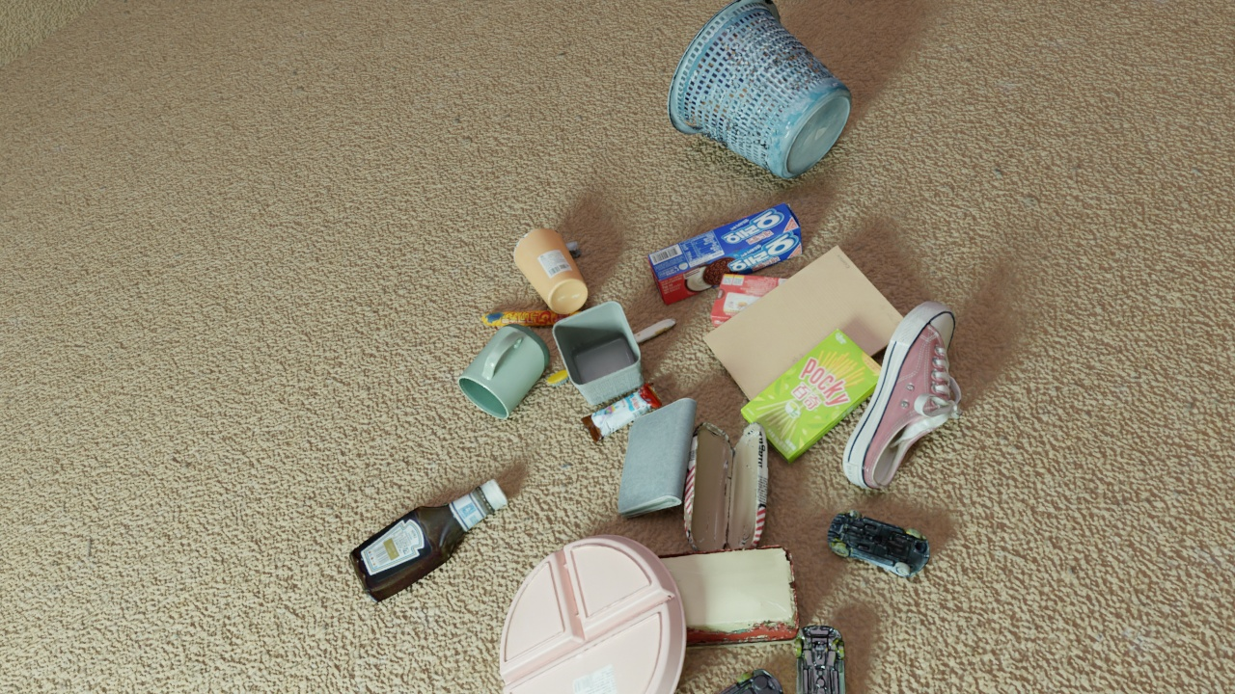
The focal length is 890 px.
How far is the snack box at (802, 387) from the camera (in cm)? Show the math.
Endpoints: (767, 437), (866, 353)
Physical size ~ 15.4 cm
Size in the image = sqrt((866 - 767)**2 + (437 - 353)**2) = 130 px
Depth = focal length * physical size / size in the image = 890 * 15.4 / 130 = 105.4 cm
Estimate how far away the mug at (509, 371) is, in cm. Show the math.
Endpoints: (535, 334), (476, 405)
Physical size ~ 12.1 cm
Size in the image = sqrt((535 - 476)**2 + (405 - 334)**2) = 92 px
Depth = focal length * physical size / size in the image = 890 * 12.1 / 92 = 117.1 cm
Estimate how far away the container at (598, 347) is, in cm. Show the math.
Endpoints: (584, 310), (617, 398)
Physical size ~ 11.7 cm
Size in the image = sqrt((617 - 584)**2 + (398 - 310)**2) = 94 px
Depth = focal length * physical size / size in the image = 890 * 11.7 / 94 = 110.8 cm
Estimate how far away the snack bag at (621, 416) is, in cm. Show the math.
Endpoints: (589, 431), (656, 394)
Physical size ~ 9.7 cm
Size in the image = sqrt((656 - 589)**2 + (431 - 394)**2) = 77 px
Depth = focal length * physical size / size in the image = 890 * 9.7 / 77 = 112.1 cm
